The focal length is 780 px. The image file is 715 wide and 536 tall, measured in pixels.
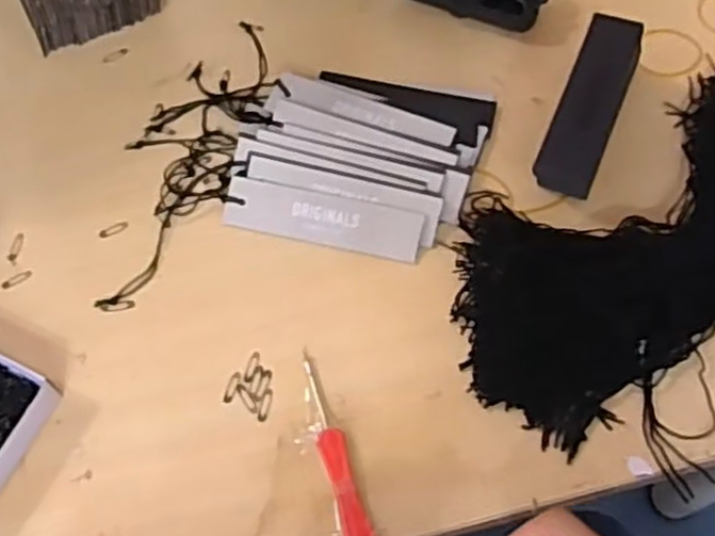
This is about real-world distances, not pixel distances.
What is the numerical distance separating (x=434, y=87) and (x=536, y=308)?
0.181 m

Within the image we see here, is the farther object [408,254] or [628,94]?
[628,94]

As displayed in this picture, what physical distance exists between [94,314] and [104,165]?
0.367 feet

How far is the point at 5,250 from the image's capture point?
48.9 cm

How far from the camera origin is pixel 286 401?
442mm

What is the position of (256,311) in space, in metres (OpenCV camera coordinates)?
(-0.062, 0.026, 0.470)

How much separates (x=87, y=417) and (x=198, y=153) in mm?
187

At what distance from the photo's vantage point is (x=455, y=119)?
0.514m

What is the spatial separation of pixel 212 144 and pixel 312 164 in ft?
0.249

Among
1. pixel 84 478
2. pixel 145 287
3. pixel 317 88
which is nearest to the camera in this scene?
pixel 84 478

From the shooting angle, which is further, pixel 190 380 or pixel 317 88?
pixel 317 88

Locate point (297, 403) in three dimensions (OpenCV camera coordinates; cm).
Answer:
(-3.4, 7.6, 44.0)

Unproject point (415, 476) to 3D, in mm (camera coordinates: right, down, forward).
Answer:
(31, 113, 423)

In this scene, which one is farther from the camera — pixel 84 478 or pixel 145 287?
pixel 145 287

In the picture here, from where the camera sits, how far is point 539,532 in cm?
32.6

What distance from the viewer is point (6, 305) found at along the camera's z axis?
0.471m

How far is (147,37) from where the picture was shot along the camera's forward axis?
0.569m

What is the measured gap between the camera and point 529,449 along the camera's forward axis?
1.409 feet

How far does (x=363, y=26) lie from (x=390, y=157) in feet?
0.437

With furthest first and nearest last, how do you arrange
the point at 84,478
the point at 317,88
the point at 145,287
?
the point at 317,88 → the point at 145,287 → the point at 84,478

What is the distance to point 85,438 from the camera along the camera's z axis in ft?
1.424

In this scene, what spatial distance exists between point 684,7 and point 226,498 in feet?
1.549

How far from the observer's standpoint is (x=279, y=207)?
1.613 ft
